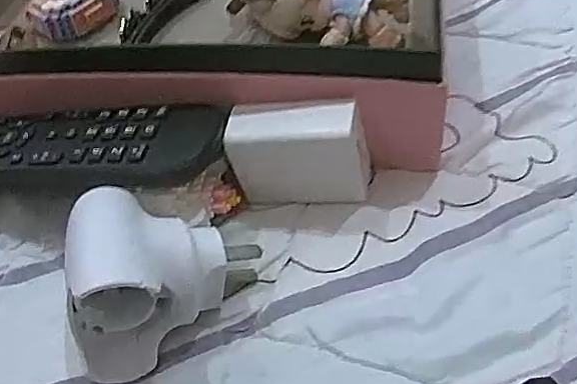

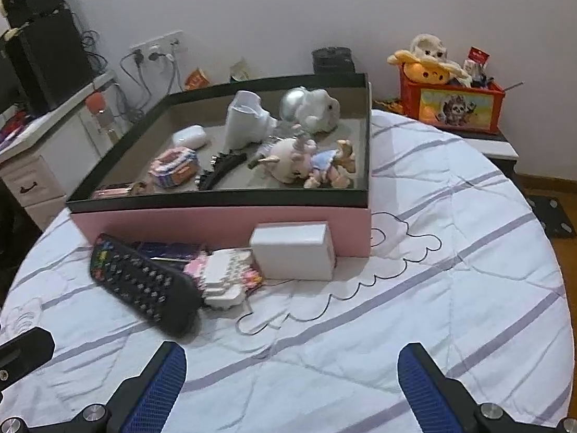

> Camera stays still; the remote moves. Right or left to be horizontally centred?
Right
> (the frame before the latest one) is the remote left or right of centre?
Left
